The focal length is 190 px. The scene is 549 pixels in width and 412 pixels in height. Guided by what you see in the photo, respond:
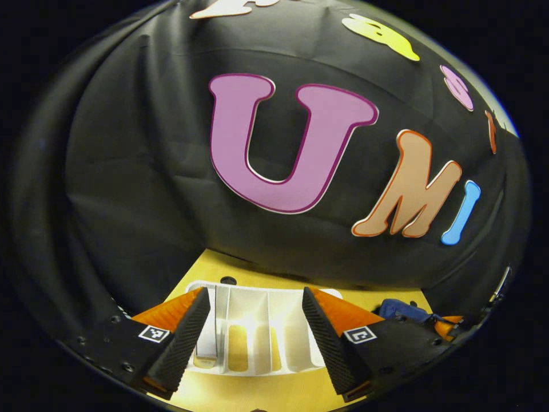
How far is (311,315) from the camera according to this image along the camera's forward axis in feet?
0.356

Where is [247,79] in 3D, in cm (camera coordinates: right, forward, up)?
(-4.5, 27.5, 28.3)

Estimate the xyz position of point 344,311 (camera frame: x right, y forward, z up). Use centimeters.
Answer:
(4.7, 9.4, -7.7)

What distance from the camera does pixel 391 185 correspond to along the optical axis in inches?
12.57

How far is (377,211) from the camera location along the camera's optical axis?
35.7cm

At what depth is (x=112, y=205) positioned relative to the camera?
316 millimetres

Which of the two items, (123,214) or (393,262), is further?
(393,262)

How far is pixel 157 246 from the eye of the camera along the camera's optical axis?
0.452 meters

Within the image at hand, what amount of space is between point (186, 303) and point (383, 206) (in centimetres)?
39.7

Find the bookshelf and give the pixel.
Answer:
(259, 337)

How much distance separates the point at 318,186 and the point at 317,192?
15 millimetres

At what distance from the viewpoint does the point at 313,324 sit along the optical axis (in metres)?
0.100

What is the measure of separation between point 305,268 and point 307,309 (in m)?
0.416

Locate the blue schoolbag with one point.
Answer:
[402,309]

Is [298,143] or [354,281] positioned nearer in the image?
[298,143]

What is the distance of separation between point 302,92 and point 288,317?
1.722ft

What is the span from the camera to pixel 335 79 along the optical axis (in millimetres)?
256

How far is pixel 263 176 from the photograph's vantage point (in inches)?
14.13
